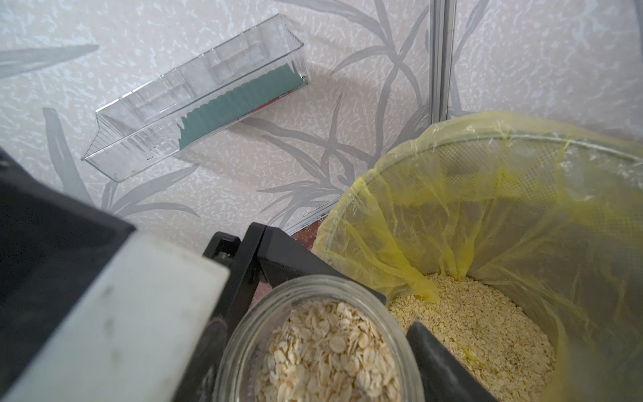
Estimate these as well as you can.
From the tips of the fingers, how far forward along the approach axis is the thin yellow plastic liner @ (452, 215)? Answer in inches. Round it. About 7 inches.
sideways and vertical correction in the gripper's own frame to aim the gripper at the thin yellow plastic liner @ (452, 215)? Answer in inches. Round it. Right 7 inches, down 2 inches.
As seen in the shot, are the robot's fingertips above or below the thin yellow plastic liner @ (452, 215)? Below.
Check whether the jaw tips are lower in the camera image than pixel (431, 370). No.
